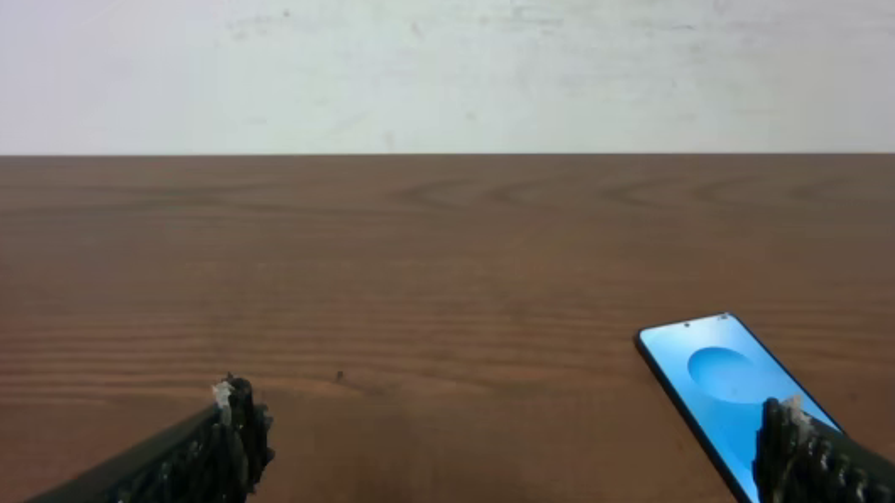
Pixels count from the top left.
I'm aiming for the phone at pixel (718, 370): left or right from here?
right
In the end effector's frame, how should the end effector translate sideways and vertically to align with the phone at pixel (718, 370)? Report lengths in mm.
right 121; down 138
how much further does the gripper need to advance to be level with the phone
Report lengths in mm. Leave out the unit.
187
